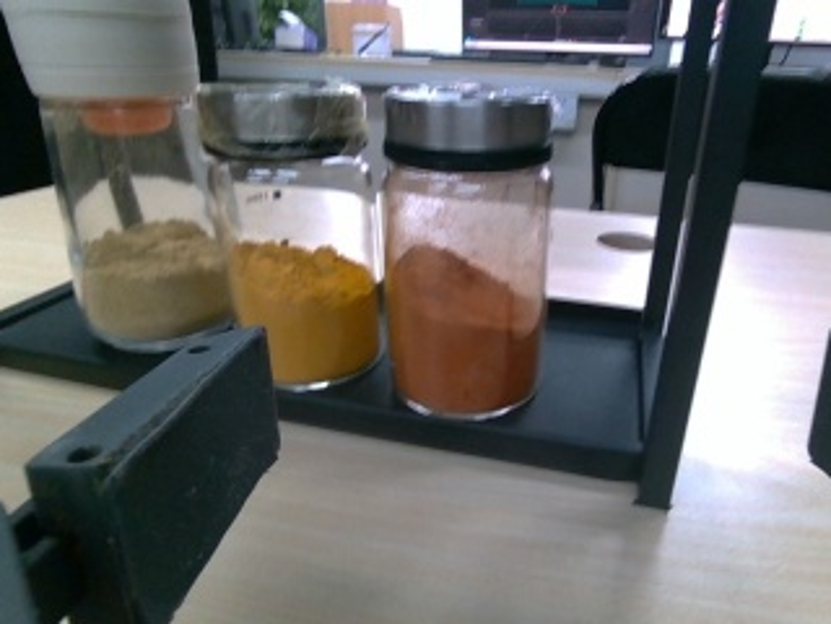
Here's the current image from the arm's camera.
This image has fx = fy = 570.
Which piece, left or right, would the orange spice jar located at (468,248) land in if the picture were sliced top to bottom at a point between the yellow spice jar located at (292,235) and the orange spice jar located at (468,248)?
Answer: right
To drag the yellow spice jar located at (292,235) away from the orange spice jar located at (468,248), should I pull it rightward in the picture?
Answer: no
